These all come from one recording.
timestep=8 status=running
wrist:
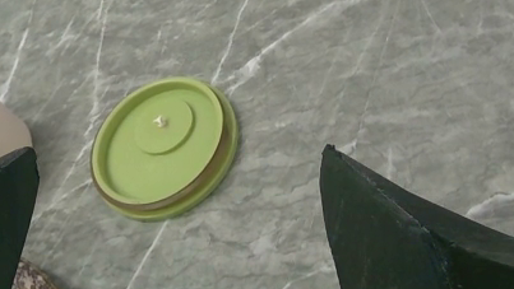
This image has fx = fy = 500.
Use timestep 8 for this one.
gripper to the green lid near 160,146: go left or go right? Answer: The answer is left.
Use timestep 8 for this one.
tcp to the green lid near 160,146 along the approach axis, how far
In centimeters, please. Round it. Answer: It's 12 cm.
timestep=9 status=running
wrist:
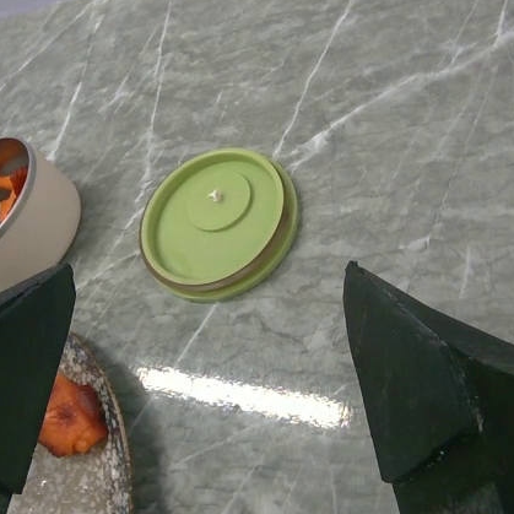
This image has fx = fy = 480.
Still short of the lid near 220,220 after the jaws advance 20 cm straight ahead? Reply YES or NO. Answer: NO
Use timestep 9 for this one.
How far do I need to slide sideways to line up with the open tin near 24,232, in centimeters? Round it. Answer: For the open tin near 24,232: 14 cm to the left.
